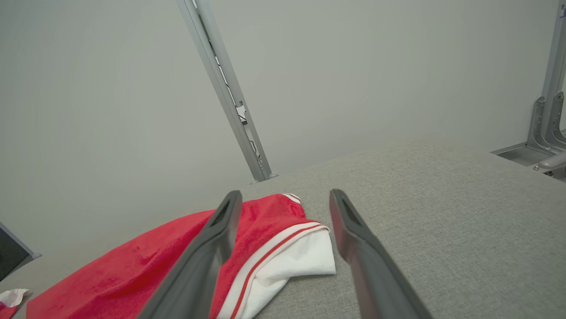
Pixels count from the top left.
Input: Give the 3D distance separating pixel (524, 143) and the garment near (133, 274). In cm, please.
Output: around 121 cm
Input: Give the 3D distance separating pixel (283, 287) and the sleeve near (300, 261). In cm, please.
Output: around 3 cm
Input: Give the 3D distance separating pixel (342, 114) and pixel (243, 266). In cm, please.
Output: around 58 cm
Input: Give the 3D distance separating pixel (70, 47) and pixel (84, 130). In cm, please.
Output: around 23 cm
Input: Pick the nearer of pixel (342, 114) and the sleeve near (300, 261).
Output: the sleeve near (300, 261)
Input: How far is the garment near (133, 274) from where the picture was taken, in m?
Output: around 0.23 m
